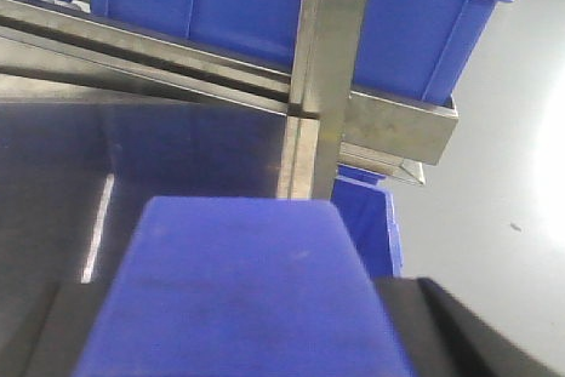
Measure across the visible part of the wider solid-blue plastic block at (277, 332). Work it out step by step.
Actual span ≈ 3.9 cm
Endpoints: (92, 332), (393, 332)
Span in pixels = 393 - 92 = 301 px
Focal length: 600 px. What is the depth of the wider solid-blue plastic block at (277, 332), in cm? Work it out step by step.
Depth = focal length · actual span / span in pixels = 600 · 3.9 / 301 = 7.8 cm
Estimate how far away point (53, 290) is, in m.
0.103
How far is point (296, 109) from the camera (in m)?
0.659
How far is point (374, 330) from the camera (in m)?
0.078
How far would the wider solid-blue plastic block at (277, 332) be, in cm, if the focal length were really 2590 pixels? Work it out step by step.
Depth = focal length · actual span / span in pixels = 2590 · 3.9 / 301 = 33.6 cm
